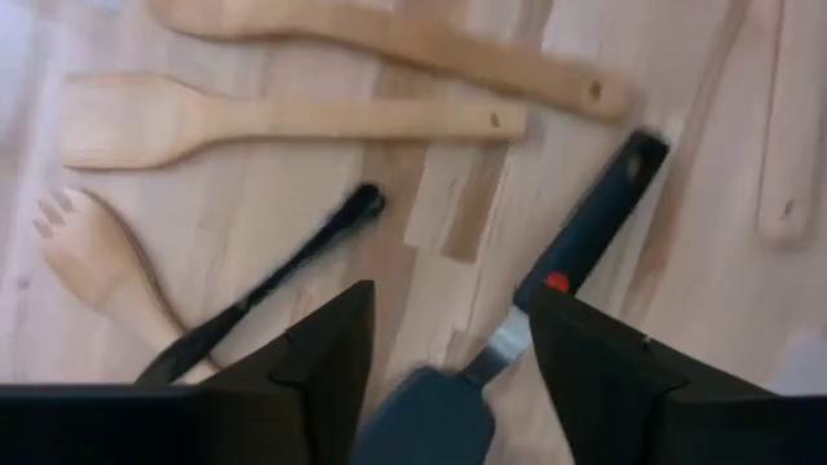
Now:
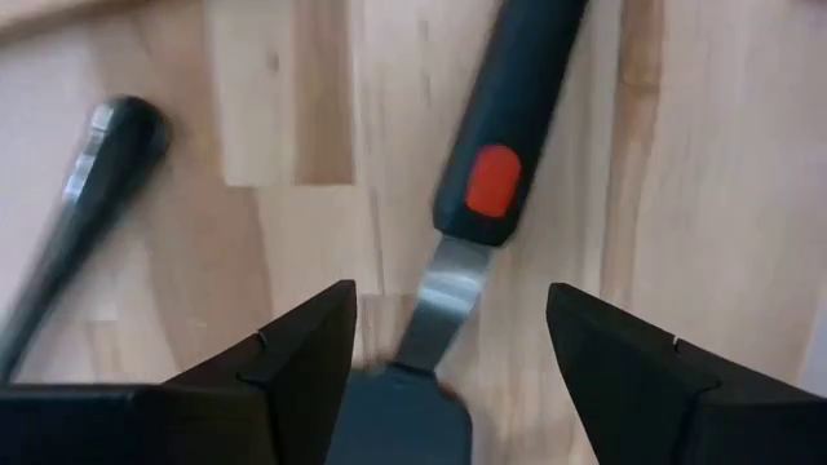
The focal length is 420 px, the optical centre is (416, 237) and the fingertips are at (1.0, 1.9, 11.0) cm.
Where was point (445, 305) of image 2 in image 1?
[501, 352]
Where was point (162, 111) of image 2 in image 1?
[384, 195]
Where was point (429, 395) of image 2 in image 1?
[474, 401]
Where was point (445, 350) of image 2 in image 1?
[493, 377]
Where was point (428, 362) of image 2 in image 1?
[479, 381]
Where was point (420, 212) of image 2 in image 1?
[504, 292]
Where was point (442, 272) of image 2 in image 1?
[506, 332]
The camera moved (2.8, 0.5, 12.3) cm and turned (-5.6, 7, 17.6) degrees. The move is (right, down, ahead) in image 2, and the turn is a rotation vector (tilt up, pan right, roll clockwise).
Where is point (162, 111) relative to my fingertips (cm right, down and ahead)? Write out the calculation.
Same point in image 1: (384, 195)
Lens distortion: small
Corrected for the turn = (384, 195) rotated by (5.6, -7, -17.6) degrees = (314, 173)
Parallax in x = 314 - 162 = 152 px
Pixels from centre = 314 - 416 = -102 px
Depth = (focal length * move right - pixels from centre * move ahead) / parallax = (420 * 2.8 - (-102) * 12.3) / 152 = (1176 - (-1254.6)) / 152 = 2430.6 / 152 = 16.0 cm
Right of the camera = (x - centre x) * depth / focal length = (162 - 416) * 16.0 / 420 = -9.7 cm
Down from the camera = (y - centre y) * depth / focal length = (111 - 237) * 16.0 / 420 = -4.8 cm
Offset = (right, down, depth) - fingertips = (-9.7, -4.8, 16.0) - (1.0, 1.9, 11.0) = (-10.7, -6.7, 5.0) cm
Is that point where the fingertips would close? no
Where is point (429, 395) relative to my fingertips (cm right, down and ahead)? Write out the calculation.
Same point in image 1: (474, 401)
Lens distortion: small
Corrected for the turn = (474, 401) rotated by (5.6, -7, -17.6) degrees = (461, 338)
Parallax in y = 338 - 395 = -57 px
Pixels from centre = 338 - 237 = 101 px
Depth = (focal length * move down - pixels from centre * move ahead) / parallax = (420 * 0.5 - 101 * 12.3) / (-57) = (210 - 1242.3) / (-57) = -1032.3 / (-57) = 18.1 cm
Right of the camera = (x - centre x) * depth / focal length = (429 - 416) * 18.1 / 420 = 0.6 cm
Down from the camera = (y - centre y) * depth / focal length = (395 - 237) * 18.1 / 420 = 6.8 cm
Offset = (right, down, depth) - fingertips = (0.6, 6.8, 18.1) - (1.0, 1.9, 11.0) = (-0.4, 4.9, 7.1) cm
Is that point where the fingertips would close? no
